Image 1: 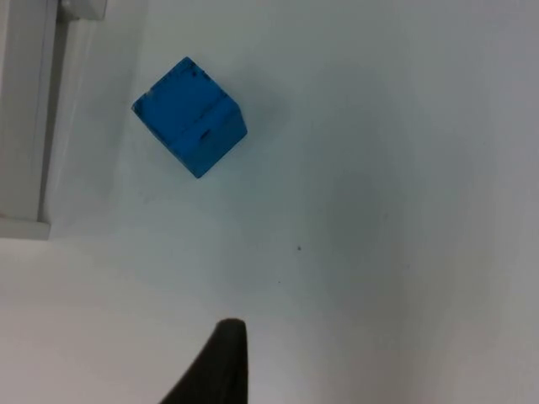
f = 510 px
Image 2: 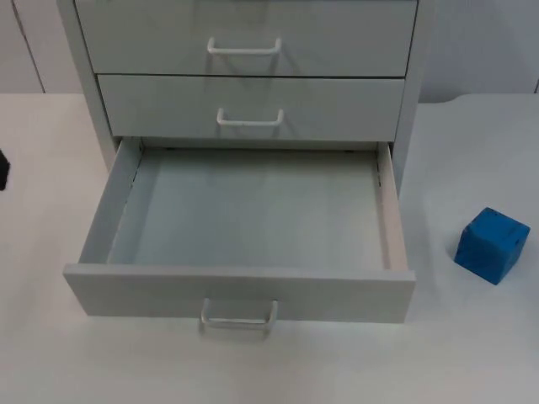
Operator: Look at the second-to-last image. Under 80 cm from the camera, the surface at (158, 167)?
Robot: yes
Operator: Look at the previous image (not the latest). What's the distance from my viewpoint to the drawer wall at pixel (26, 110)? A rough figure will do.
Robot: 33 cm
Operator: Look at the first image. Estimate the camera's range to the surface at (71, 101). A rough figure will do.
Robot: 38 cm
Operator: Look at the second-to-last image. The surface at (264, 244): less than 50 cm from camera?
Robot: yes
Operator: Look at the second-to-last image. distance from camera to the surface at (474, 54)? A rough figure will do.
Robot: 37 cm
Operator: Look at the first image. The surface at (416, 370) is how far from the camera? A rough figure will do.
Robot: 32 cm
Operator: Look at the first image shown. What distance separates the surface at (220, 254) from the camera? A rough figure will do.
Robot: 35 cm
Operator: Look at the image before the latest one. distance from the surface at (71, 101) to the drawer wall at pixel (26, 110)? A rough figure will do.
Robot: 5 cm
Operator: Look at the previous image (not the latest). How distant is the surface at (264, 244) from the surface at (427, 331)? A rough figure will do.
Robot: 12 cm
